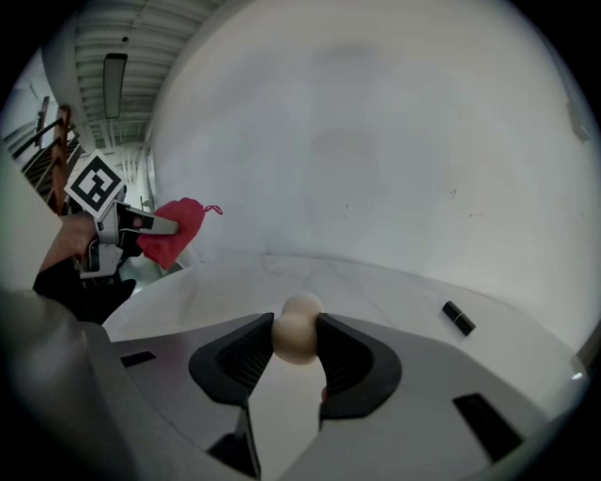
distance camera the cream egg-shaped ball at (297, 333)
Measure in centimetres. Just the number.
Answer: 9.2
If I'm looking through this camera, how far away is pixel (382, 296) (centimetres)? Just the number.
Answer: 24.4
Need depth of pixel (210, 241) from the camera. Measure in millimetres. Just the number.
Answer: 748
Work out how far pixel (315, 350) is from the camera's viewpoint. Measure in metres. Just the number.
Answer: 0.091
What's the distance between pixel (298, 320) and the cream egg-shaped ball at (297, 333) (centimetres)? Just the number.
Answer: 1.0
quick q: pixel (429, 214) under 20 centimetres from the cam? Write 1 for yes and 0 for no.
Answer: 0
